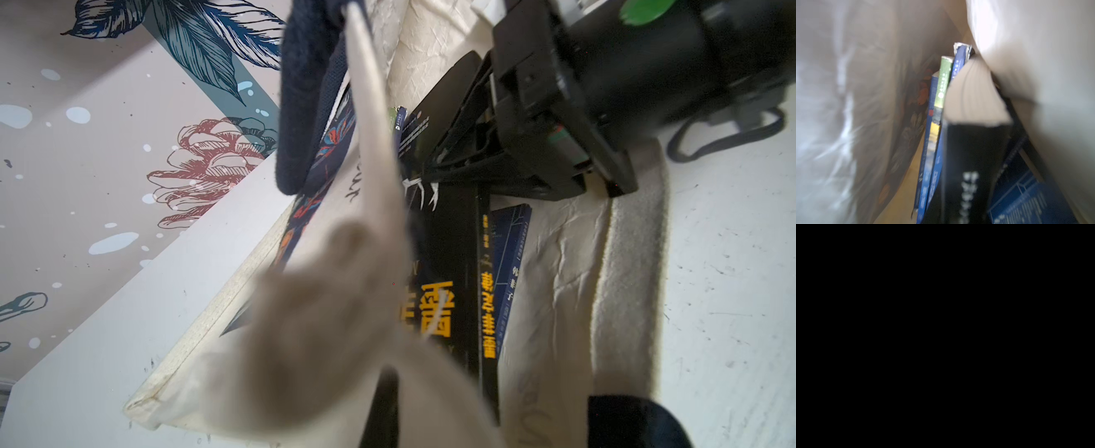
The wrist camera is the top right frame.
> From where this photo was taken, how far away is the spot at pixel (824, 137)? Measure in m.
0.063 m
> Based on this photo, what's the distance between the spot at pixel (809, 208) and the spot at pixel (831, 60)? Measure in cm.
7.0 cm
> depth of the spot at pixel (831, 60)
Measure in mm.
59 mm
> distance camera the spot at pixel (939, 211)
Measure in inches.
2.5 in
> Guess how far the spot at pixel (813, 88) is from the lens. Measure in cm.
5.7 cm
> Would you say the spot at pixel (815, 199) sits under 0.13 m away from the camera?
yes
